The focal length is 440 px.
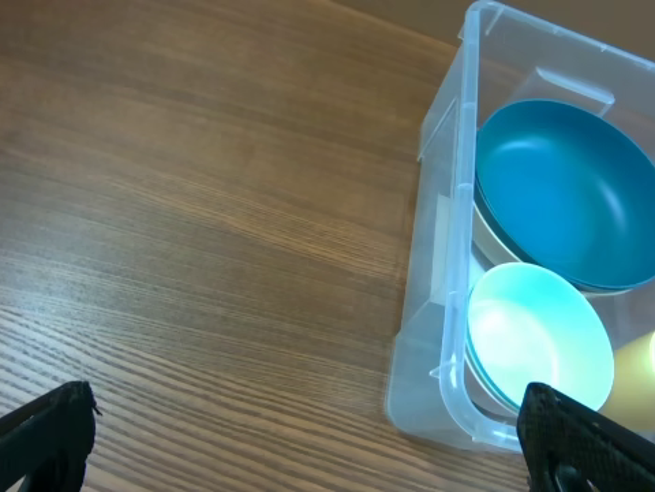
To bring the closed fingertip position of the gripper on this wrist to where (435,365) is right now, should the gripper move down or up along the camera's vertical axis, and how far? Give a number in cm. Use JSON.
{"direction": "down", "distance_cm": 3.7}

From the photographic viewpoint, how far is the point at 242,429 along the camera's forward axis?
1.035 feet

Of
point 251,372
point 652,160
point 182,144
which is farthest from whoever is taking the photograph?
point 652,160

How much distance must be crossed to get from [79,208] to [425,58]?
445mm

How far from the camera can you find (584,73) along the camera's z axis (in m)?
0.447

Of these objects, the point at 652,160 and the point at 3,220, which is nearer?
the point at 3,220

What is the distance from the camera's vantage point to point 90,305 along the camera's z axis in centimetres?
32.7

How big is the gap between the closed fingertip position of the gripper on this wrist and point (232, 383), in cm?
25.2

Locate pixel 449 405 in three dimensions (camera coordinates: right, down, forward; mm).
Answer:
(63, 82, 231)

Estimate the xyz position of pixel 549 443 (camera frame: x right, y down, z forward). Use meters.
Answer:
(0.042, 0.038, 0.086)

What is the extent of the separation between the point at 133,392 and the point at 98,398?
0.022m

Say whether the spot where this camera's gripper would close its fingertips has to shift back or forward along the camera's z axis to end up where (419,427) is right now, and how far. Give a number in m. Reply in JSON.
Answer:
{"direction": "forward", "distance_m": 0.222}

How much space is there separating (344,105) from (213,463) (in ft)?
1.233

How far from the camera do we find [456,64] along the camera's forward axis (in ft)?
1.322

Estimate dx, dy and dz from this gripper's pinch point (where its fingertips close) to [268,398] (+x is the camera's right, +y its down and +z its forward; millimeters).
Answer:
(-40, 80, 235)

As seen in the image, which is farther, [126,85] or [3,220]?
[126,85]

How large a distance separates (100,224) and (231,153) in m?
0.137

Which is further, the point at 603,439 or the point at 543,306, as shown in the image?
the point at 543,306

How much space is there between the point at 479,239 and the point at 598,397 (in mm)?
154

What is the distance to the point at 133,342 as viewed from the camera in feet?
1.061

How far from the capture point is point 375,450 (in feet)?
1.092

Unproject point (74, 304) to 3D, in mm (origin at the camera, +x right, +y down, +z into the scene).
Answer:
(-191, 44, 325)

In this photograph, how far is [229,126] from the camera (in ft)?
1.449

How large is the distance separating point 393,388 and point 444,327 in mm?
120

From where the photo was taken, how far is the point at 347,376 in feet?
1.161

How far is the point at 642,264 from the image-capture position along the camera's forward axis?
1.331ft

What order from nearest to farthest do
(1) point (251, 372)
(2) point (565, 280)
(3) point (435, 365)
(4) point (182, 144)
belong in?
(3) point (435, 365), (1) point (251, 372), (2) point (565, 280), (4) point (182, 144)
